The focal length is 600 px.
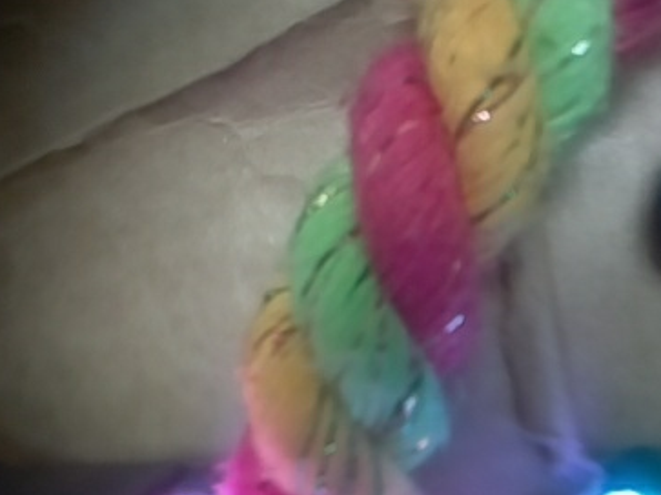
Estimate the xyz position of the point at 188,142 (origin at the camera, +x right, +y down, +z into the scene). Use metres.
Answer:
(-0.016, -0.011, 0.068)

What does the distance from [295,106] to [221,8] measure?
1.4 centimetres

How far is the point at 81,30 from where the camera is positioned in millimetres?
70

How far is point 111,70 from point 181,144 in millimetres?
12

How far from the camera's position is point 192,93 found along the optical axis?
0.222 feet

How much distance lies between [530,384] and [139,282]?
1.76 inches

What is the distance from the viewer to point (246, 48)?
0.067 metres

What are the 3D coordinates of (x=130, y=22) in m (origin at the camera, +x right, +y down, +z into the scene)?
(-0.022, -0.025, 0.069)

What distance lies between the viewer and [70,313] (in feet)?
0.231

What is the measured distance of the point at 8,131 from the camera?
0.236 feet

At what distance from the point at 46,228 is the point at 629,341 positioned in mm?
66

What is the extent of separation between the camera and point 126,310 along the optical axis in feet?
0.226

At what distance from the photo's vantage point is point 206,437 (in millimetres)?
67

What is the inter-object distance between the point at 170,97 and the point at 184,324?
2.5cm

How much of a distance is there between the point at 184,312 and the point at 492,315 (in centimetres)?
3.4

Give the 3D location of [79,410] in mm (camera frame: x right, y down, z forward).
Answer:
(-29, 19, 69)

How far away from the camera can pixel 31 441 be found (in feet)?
0.232

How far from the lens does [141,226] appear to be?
0.069 meters
